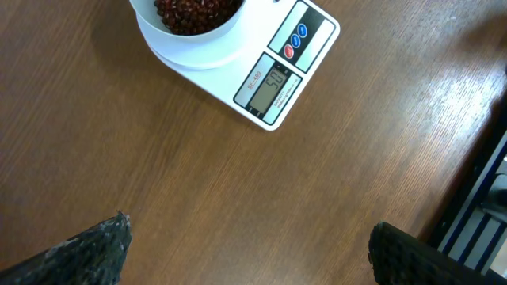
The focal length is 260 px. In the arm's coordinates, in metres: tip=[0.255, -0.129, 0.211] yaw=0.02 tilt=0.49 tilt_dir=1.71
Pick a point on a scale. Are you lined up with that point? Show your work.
Scale: at (252, 66)
Where the gripper would land: (263, 175)
Error right in the picture: about -0.013 m
Error up in the picture: about 0.126 m
Picture right, in the arm's axes = (cos(yaw), sin(yaw)) = (cos(0.02), sin(0.02)) = (1.000, 0.020)
Picture up, in the arm's axes = (-sin(yaw), cos(yaw)) = (-0.020, 1.000)
Move = error right * picture right + error up * picture up = -0.013 * (1.000, 0.020) + 0.126 * (-0.020, 1.000) = (-0.016, 0.126) m
New position = tip + move = (0.255, -0.129) + (-0.016, 0.126) = (0.239, -0.003) m
Distance to move = sqrt((-0.016)^2 + 0.126^2) = 0.127 m
Lined up (within 0.02 m)? 0.127 >= 0.02, so no
